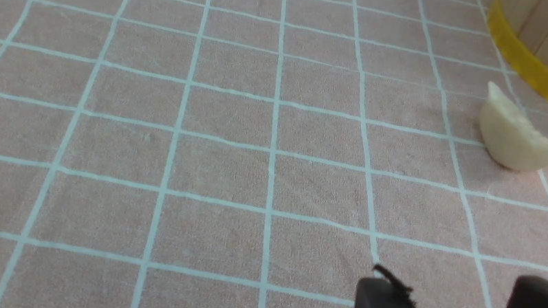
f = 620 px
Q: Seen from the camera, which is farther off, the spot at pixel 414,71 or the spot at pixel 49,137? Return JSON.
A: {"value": "spot at pixel 414,71"}
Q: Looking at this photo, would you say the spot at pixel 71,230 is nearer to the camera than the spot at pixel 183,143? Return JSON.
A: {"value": true}
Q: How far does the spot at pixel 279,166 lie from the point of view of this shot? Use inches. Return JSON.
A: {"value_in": 12.0}
